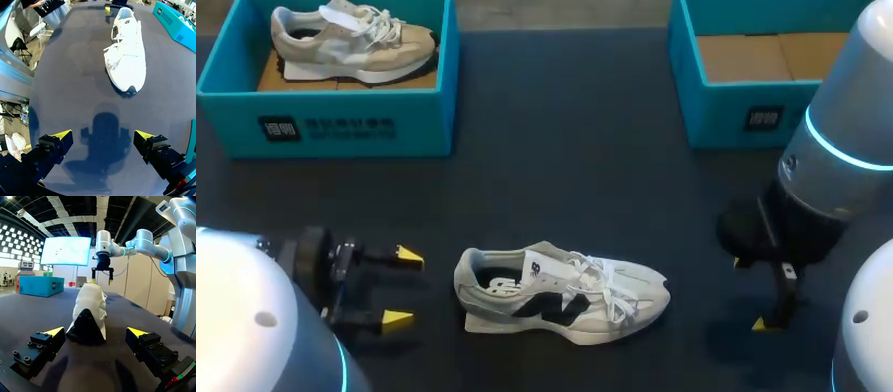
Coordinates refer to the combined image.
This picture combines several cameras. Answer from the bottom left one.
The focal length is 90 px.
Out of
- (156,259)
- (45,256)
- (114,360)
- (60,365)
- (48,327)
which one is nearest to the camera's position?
(60,365)

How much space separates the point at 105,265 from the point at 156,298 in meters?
2.574

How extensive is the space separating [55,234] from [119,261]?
18.821 ft

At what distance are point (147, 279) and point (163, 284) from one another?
636 millimetres

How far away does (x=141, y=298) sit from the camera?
2341 mm

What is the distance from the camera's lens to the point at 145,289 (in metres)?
2.285

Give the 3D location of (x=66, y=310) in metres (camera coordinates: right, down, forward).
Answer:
(-0.133, 0.068, 0.347)

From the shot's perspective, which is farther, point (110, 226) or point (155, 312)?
point (110, 226)

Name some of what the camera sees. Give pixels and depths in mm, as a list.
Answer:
- shoe (88,314): 146 mm

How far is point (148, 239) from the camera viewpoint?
0.404 m

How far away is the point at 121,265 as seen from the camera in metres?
2.235

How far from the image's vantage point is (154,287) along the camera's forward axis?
224.6 cm

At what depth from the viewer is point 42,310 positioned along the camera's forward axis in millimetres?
291

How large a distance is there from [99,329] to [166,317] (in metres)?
2.498

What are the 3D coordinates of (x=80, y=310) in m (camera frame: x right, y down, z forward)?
(-0.032, 0.030, 0.153)

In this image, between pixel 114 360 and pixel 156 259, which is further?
pixel 156 259

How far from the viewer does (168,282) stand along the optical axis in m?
2.144

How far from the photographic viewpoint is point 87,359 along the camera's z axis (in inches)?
4.65
